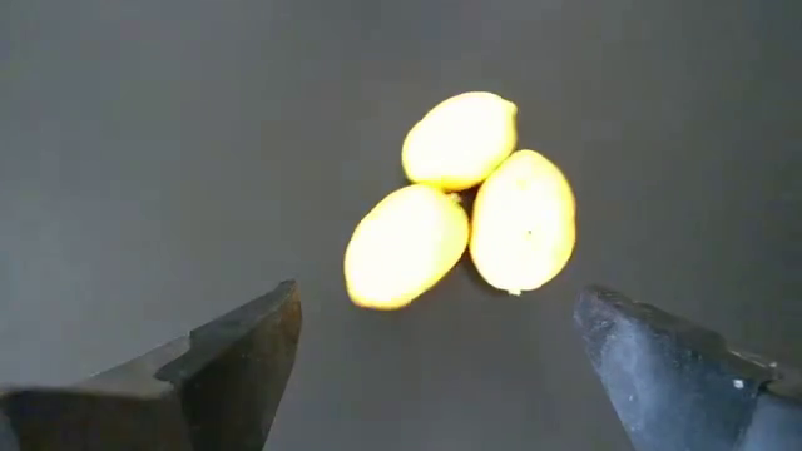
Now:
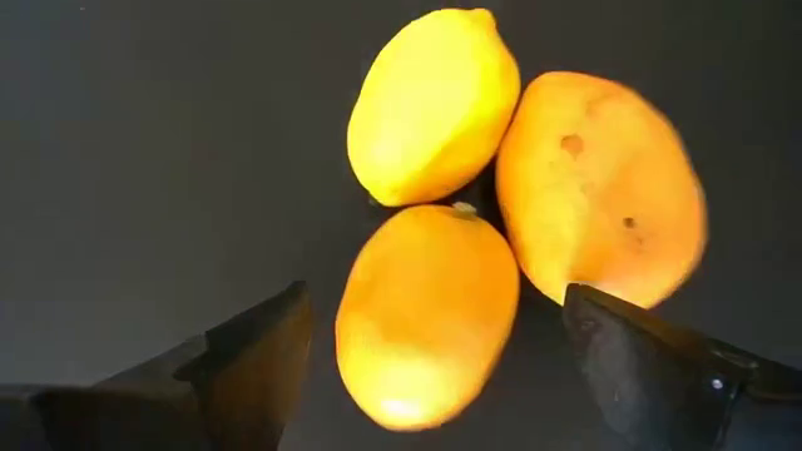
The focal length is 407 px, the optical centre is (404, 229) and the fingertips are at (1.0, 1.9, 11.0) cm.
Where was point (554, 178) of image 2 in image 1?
[506, 201]
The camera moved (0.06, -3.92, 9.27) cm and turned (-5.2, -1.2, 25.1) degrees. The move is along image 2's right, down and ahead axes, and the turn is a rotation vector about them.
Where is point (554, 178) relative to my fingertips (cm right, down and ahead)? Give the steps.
Match in image 1: (506, 201)
Lens distortion: small
Corrected for the turn = (506, 201) rotated by (5.2, 1.2, -25.1) degrees = (486, 121)
Disparity in x = 486 - 554 = -68 px
Pixels from centre = 486 - 404 = 82 px
Depth = (focal length * move right - pixels from centre * move ahead) / disparity = (407 * 0.06 - 82 * 9.27) / (-68) = (24.42 - 760.14) / (-68) = -735.72 / (-68) = 10.8 cm
Right of the camera = (x - centre x) * depth / focal length = (554 - 404) * 10.8 / 407 = 4.0 cm
Down from the camera = (y - centre y) * depth / focal length = (178 - 229) * 10.8 / 407 = -1.4 cm
From the fingertips = (right, down, depth) - fingertips = (4.0, -1.4, 10.8) - (1.0, 1.9, 11.0) = (3.0, -3.3, -0.2) cm
Between the fingers? no
